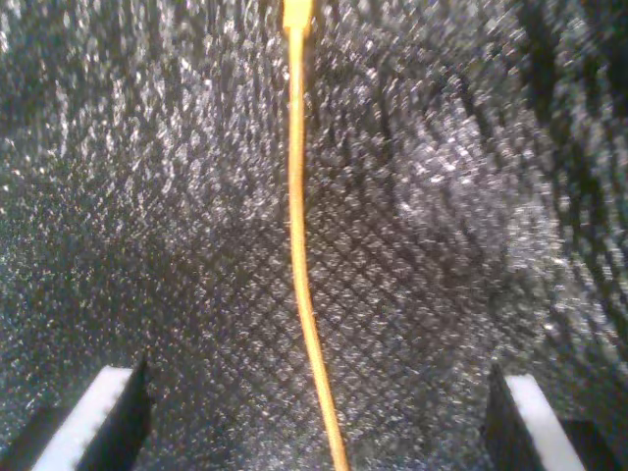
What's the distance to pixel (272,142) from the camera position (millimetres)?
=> Its depth is about 277 mm.
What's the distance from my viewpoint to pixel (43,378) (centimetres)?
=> Around 28.0 cm.
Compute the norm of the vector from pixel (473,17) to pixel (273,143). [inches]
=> Looks like 4.2 in.
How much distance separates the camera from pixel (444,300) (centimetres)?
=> 27.6 cm or so.
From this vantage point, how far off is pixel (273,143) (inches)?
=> Maybe 10.9 in.
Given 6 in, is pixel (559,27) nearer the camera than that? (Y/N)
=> N
